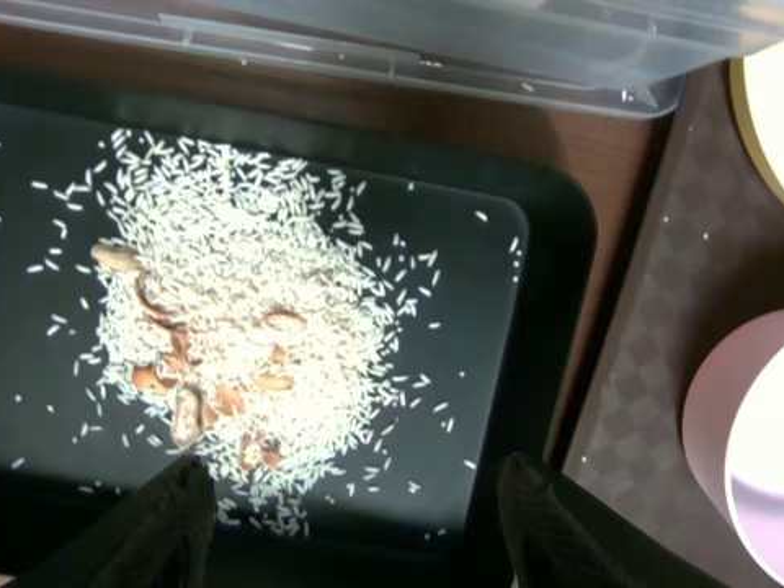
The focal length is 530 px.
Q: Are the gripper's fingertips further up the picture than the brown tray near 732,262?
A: no
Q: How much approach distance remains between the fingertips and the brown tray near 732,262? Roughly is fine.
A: around 6 in
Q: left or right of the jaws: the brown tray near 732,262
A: right
